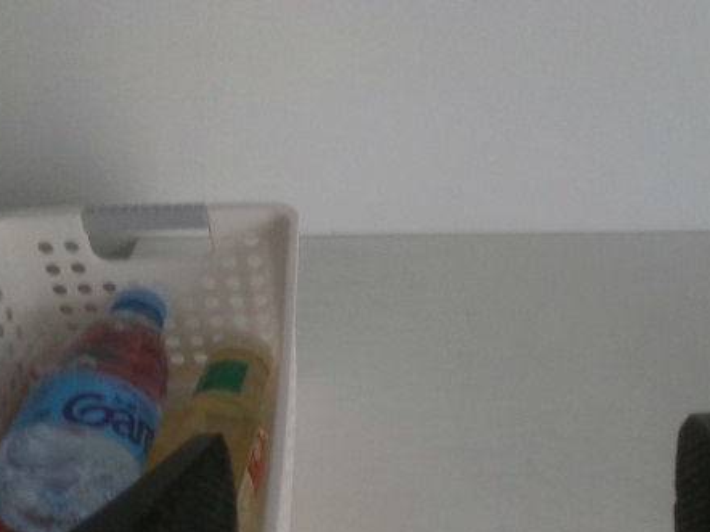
### Figure out whether the bottle at x=73, y=450 lies left or right of the hand.
left

### What depth would a depth sensor at the camera report for the blue cap at x=137, y=299, in centimetres? Round it. Just the number.
45

### Forward gap along the tool axis between gripper tips and the bottle at x=73, y=450, in centimetres? Round it. Just the number.
18

### Left or right: which way must the jaws travel to line up with the blue cap at x=137, y=299?
left

